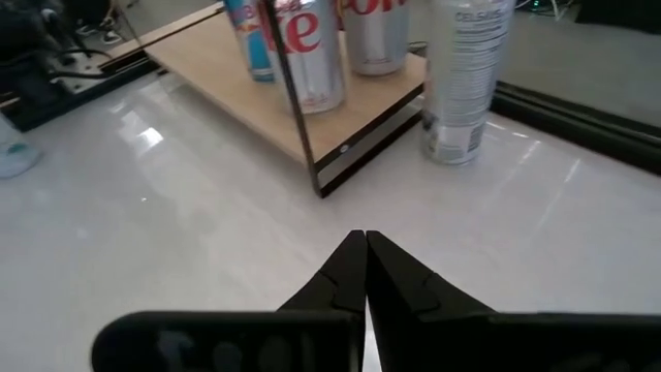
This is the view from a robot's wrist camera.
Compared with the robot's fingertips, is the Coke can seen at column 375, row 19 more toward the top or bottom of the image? The Coke can seen at column 375, row 19 is nearer the top of the image than the robot's fingertips.
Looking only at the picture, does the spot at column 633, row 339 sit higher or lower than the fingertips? The spot at column 633, row 339 is lower in the picture.
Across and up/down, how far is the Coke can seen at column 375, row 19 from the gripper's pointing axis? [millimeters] You'd move 30 millimeters to the right and 96 millimeters up.
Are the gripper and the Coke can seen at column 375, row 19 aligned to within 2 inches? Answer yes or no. No
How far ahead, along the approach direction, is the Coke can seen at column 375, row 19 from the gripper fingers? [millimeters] Around 267 millimeters to go.
